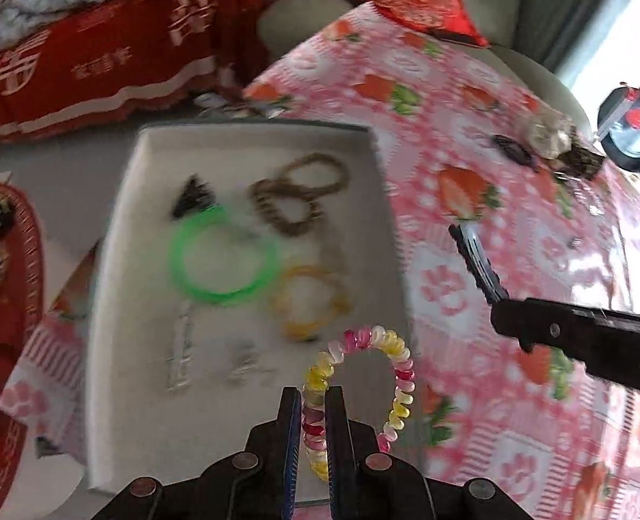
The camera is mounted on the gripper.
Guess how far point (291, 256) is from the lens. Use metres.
0.248 metres

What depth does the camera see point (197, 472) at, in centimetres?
16.7 centimetres

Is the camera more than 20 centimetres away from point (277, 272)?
yes

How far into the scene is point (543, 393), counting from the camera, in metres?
0.233 metres

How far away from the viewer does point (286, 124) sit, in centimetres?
27.9 centimetres

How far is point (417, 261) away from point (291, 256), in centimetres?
10.6 centimetres

